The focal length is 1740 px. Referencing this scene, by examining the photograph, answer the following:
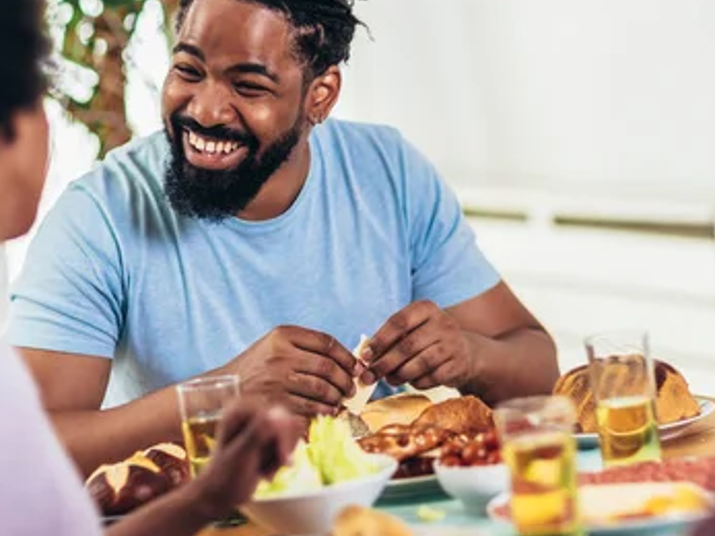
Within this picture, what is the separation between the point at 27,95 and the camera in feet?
4.53

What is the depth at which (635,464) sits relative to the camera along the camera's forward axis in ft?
5.69

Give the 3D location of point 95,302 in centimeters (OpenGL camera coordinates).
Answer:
(-36, -5, -239)

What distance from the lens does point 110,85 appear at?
13.2 ft

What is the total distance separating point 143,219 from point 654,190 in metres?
1.85

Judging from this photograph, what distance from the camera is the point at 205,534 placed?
5.87ft

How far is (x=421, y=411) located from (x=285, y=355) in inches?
7.0

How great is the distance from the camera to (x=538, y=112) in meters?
4.48

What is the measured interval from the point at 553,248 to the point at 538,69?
0.55 m

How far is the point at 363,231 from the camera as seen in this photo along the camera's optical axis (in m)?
2.59

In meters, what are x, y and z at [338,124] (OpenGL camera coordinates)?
(-0.03, 0.22, -2.72)

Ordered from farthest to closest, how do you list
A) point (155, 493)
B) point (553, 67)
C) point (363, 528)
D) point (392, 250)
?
point (553, 67), point (392, 250), point (155, 493), point (363, 528)

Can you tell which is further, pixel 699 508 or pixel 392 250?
pixel 392 250

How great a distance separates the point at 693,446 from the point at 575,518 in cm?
45

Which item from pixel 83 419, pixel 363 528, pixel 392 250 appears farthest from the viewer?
pixel 392 250

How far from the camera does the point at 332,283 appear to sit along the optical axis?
8.33 feet

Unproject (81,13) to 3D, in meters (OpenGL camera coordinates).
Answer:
(-0.62, 0.57, -3.92)

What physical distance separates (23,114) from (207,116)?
1101 mm

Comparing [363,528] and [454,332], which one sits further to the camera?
[454,332]

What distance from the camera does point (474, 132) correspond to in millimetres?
4733

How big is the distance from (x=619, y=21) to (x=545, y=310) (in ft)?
2.33

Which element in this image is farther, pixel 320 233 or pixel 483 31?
pixel 483 31

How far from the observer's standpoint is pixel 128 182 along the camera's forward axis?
2492 millimetres
